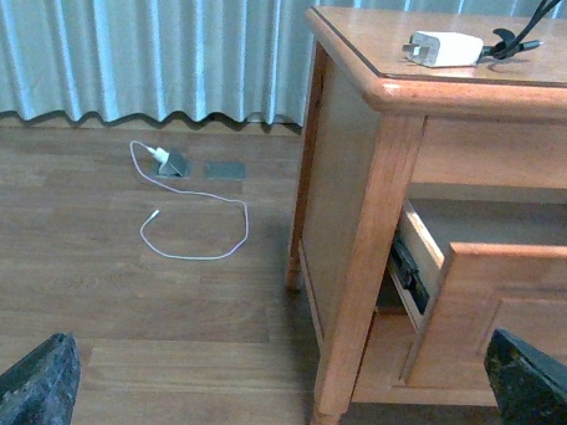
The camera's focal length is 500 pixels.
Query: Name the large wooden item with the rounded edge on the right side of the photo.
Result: A wooden desk
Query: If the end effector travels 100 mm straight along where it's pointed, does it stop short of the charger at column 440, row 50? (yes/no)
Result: Yes.
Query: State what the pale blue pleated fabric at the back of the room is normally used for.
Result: Covering a window or blocking light
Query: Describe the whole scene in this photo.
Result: A wooden desk with an open drawer stands on the right, with a white device and a dark cable on top of it. A white cable lies on the brown wood-look floor to the left, and a light blue curtain hangs in the background. Dark gripper fingers show at the lower left and right edges.
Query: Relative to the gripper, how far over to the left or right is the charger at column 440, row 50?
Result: Right: 166 mm.
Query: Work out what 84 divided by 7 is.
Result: 12
